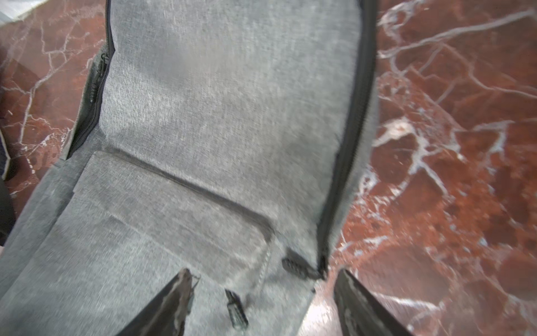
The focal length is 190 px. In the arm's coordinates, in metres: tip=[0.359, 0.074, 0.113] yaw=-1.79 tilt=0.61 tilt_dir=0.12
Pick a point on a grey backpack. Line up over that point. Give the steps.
Grey backpack: pixel (205, 173)
Where the gripper would land: (286, 231)
Offset right in the image ≈ -0.065 m
Offset up in the image ≈ 0.054 m
Image right, in the arm's axes = (cos(yaw), sin(yaw)) = (cos(-1.79), sin(-1.79)) = (-0.217, -0.976)
Image up, in the arm's axes = (-sin(yaw), cos(yaw)) = (0.976, -0.217)
Move = offset right × image right + offset up × image up = -0.065 × (-0.217, -0.976) + 0.054 × (0.976, -0.217) = (0.067, 0.052) m
Goal = tip + move = (0.359, 0.074) + (0.067, 0.052) = (0.426, 0.126) m
Distance to move = √(0.067² + 0.052²) = 0.085 m
Lined up already (within 0.02 m)? 0.085 ≥ 0.02, so no
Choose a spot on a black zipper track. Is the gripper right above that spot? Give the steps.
Black zipper track: pixel (82, 131)
Where the gripper would land: (286, 231)
Offset right in the image ≈ -0.222 m
Offset up in the image ≈ 0.101 m
Image right, in the arm's axes = (cos(yaw), sin(yaw)) = (cos(-1.79), sin(-1.79)) = (-0.217, -0.976)
Image up, in the arm's axes = (-sin(yaw), cos(yaw)) = (0.976, -0.217)
Move = offset right × image right + offset up × image up = -0.222 × (-0.217, -0.976) + 0.101 × (0.976, -0.217) = (0.147, 0.195) m
Goal = tip + move = (0.359, 0.074) + (0.147, 0.195) = (0.506, 0.269) m
Distance to move = √(0.147² + 0.195²) = 0.244 m
Lined up (within 0.02 m)? 0.244 ≥ 0.02, so no
